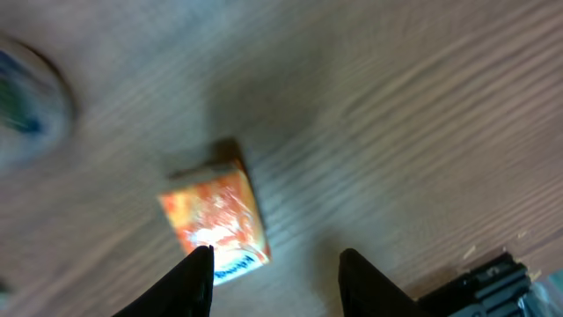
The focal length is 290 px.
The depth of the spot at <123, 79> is 16.4 centimeters.
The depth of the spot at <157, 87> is 16.9 centimeters.
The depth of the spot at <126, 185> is 18.6 centimeters.
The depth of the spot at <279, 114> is 18.6 centimeters.
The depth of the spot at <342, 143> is 19.9 centimeters.
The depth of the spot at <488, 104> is 20.6 centimeters.
